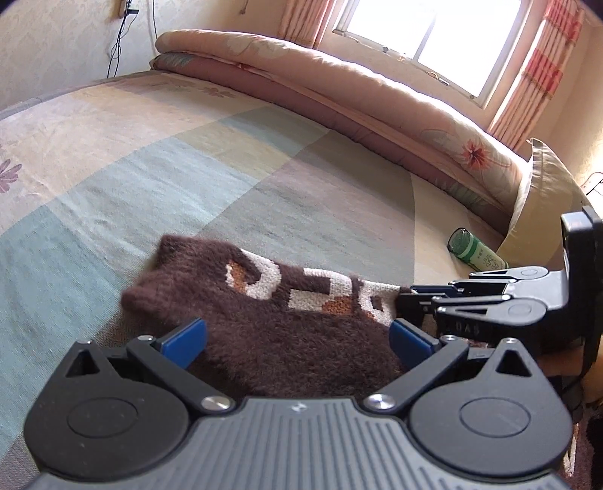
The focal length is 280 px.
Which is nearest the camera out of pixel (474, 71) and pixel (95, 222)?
Of pixel (474, 71) and pixel (95, 222), the lower depth value goes to pixel (95, 222).
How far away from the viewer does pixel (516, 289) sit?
The camera is separated from pixel (516, 289) by 18.1 cm.
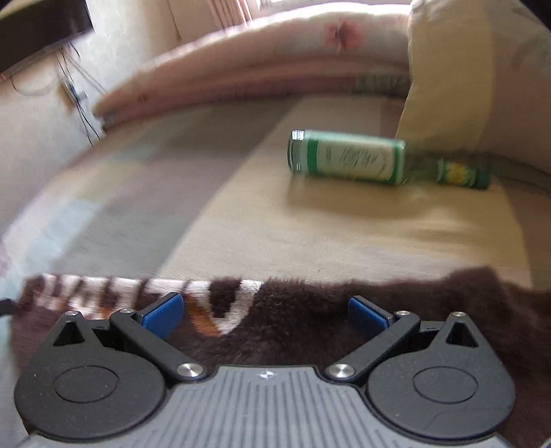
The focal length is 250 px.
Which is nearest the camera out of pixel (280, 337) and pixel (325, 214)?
Of pixel (280, 337) and pixel (325, 214), the lower depth value goes to pixel (280, 337).
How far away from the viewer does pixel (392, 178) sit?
The camera is separated from pixel (392, 178) by 24.0 cm.
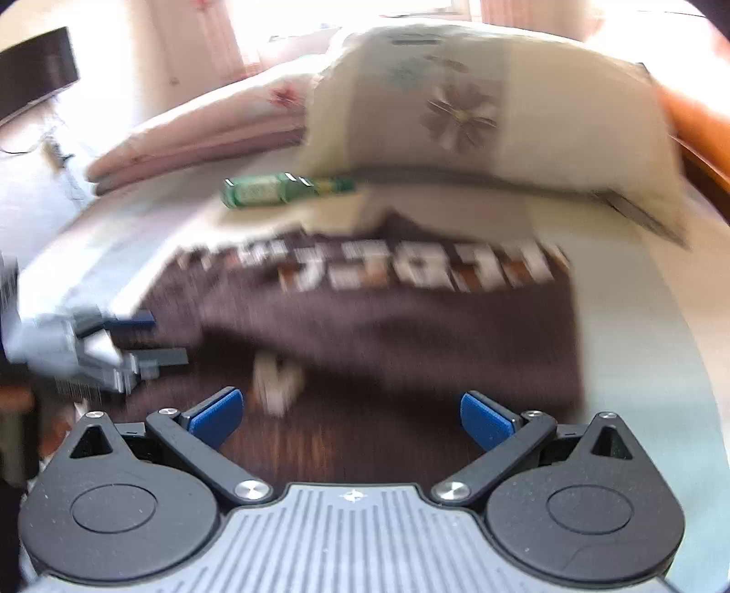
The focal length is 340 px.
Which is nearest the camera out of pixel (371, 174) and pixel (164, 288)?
Of pixel (371, 174) and pixel (164, 288), the lower depth value goes to pixel (164, 288).
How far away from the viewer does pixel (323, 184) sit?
The camera is separated from pixel (323, 184) by 50.4 cm.
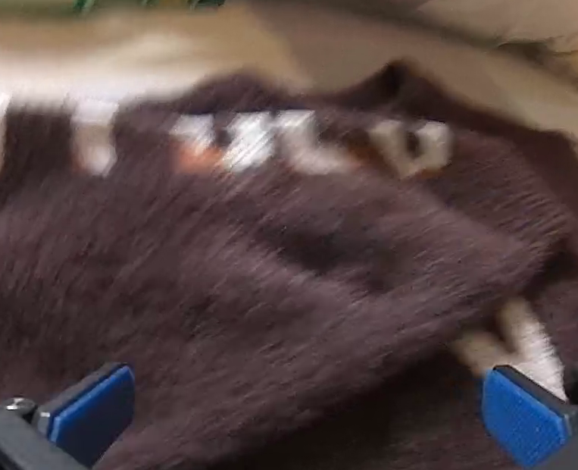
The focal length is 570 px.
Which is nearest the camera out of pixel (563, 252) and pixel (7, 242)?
Of pixel (563, 252) and pixel (7, 242), the lower depth value goes to pixel (7, 242).
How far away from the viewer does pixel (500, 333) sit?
The camera is separated from pixel (500, 333) by 25.3 cm.
